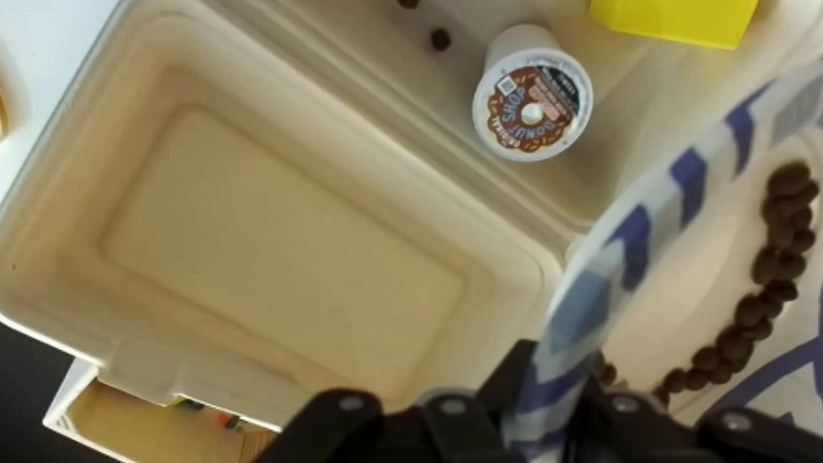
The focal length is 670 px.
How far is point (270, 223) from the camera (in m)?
0.312
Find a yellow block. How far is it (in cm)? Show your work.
Position in the image: (684, 10)
Endpoints: (591, 14), (751, 14)
Span in pixels = 751 - 591 = 160 px
Actual span ~ 6.7 cm
Depth = focal length * actual span / span in pixels = 670 * 6.7 / 160 = 28.1 cm
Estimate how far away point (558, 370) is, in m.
0.128
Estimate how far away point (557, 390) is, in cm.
12.9
